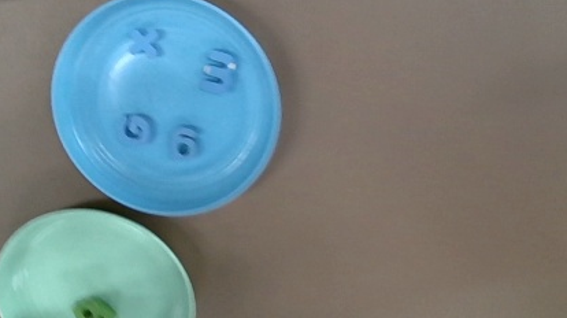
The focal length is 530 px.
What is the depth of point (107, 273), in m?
0.526
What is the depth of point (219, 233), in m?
0.522
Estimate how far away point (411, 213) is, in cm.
50.9
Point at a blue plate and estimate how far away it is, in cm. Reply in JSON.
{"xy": [167, 104], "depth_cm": 47.7}
